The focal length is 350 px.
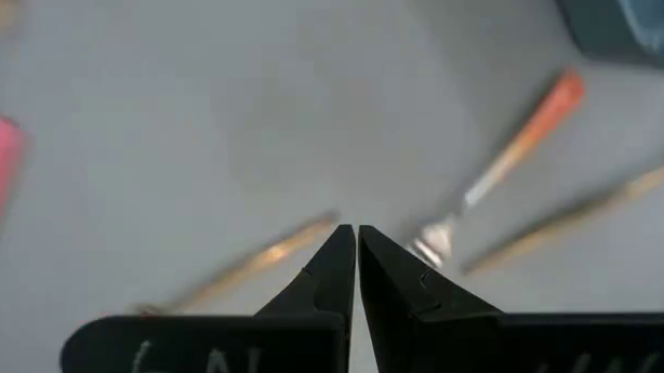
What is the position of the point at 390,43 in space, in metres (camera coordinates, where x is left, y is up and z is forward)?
(-0.035, 0.084, 0.206)

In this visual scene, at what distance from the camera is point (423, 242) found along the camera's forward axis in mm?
237

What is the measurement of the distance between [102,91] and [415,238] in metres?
0.217

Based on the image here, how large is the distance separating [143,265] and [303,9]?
0.196 m

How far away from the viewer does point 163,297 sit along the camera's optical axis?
9.65 inches

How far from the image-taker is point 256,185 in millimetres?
226

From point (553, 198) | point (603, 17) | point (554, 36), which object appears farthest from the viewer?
point (553, 198)

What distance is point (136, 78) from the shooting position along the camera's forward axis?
0.207 meters

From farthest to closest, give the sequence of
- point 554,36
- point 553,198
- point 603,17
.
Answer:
point 553,198
point 554,36
point 603,17

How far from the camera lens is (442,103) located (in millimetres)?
216

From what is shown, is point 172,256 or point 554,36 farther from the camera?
point 172,256

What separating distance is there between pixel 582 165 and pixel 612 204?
0.115 feet

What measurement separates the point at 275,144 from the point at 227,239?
0.072 meters

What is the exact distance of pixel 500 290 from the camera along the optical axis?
0.246 meters

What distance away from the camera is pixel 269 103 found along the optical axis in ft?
0.699

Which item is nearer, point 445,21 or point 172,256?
point 445,21

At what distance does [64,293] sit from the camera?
0.796ft

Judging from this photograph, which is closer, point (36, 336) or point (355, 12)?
point (355, 12)

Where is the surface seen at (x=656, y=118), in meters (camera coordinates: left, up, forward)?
(-0.205, 0.043, 0.221)

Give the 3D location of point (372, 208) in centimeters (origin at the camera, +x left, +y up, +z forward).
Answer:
(-2.7, -1.4, 23.2)

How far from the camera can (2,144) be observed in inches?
8.40

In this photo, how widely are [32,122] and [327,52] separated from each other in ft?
0.604

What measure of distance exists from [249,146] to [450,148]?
0.416ft
